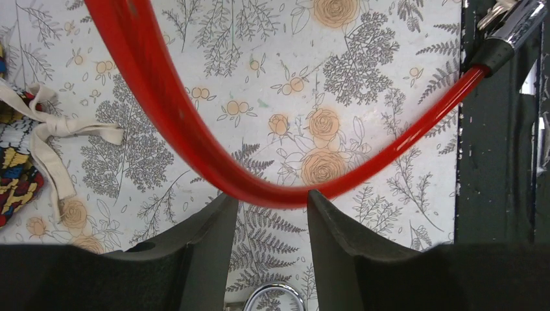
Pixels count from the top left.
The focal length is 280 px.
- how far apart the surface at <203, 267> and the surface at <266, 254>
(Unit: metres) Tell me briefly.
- 0.179 m or so.
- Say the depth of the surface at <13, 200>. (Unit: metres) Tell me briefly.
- Looks like 0.241 m.
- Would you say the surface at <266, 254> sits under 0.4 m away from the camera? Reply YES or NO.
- YES
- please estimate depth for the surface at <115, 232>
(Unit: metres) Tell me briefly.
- It's about 0.258 m away.
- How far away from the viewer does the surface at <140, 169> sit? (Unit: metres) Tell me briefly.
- That's 0.257 m.
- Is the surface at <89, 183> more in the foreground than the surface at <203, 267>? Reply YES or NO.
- NO
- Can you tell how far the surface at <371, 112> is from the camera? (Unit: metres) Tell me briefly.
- Roughly 0.243 m.
